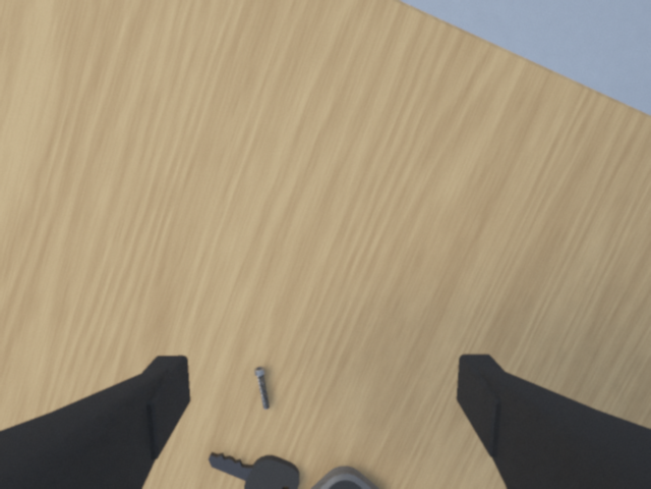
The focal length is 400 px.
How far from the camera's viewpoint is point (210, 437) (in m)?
0.18

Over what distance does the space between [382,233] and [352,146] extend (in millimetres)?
38

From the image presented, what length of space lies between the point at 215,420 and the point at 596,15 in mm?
1007

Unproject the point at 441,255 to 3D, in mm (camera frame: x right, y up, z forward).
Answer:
(50, -5, 170)

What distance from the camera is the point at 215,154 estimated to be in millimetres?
157

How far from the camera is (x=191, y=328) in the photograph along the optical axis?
170 mm

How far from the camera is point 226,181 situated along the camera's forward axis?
0.16 meters

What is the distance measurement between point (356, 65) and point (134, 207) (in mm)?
104

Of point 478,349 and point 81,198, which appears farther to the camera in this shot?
point 478,349

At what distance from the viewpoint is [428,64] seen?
0.15 meters

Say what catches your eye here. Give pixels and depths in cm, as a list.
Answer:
- key (258, 472): 18.1 cm
- bolt (262, 387): 17.3 cm

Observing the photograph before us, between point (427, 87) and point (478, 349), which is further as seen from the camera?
point (478, 349)

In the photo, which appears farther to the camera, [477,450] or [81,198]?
[477,450]

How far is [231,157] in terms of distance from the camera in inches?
6.22

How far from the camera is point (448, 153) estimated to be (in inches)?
6.39

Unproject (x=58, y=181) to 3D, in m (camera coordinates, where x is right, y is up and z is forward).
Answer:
(-0.105, 0.025, 0.156)

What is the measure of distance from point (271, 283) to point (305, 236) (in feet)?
0.08

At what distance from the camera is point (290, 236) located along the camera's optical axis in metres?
0.17
